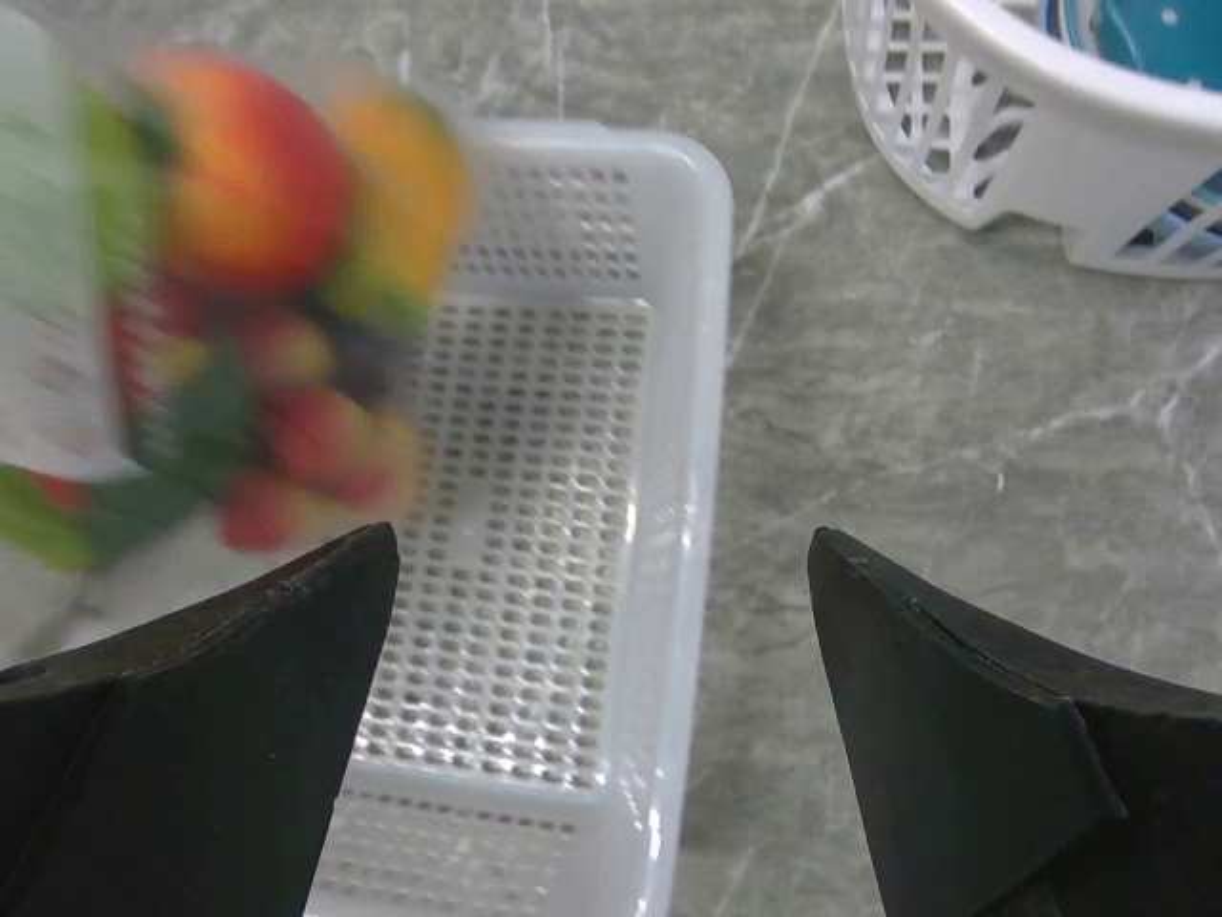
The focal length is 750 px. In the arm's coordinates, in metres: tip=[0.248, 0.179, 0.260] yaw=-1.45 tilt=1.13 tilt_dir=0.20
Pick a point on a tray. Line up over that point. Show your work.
Tray: pixel (573, 478)
Where the gripper would land: (700, 606)
Error right in the image ≈ -0.067 m
Error up in the image ≈ 0.069 m
Image right, in the arm's axes = (cos(yaw), sin(yaw)) = (cos(-1.45), sin(-1.45)) = (0.121, -0.993)
Image up, in the arm's axes = (-sin(yaw), cos(yaw)) = (0.993, 0.121)
Move = error right · image right + error up · image up = -0.067 · (0.121, -0.993) + 0.069 · (0.993, 0.121) = (0.060, 0.075) m
Goal = tip + move = (0.248, 0.179) + (0.060, 0.075) = (0.308, 0.254) m
Distance to move = √(0.060² + 0.075²) = 0.096 m
Already lined up (within 0.02 m)? 0.096 ≥ 0.02, so no
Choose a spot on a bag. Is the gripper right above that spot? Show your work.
Bag: pixel (249, 287)
Where the gripper would land: (700, 606)
Error right in the image ≈ -0.135 m
Error up in the image ≈ 0.097 m
Image right, in the arm's axes = (cos(yaw), sin(yaw)) = (cos(-1.45), sin(-1.45)) = (0.121, -0.993)
Image up, in the arm's axes = (-sin(yaw), cos(yaw)) = (0.993, 0.121)
Move = error right · image right + error up · image up = -0.135 · (0.121, -0.993) + 0.097 · (0.993, 0.121) = (0.080, 0.146) m
Goal = tip + move = (0.248, 0.179) + (0.080, 0.146) = (0.328, 0.325) m
Distance to move = √(0.080² + 0.146²) = 0.166 m
Lined up (within 0.02 m)? 0.166 ≥ 0.02, so no
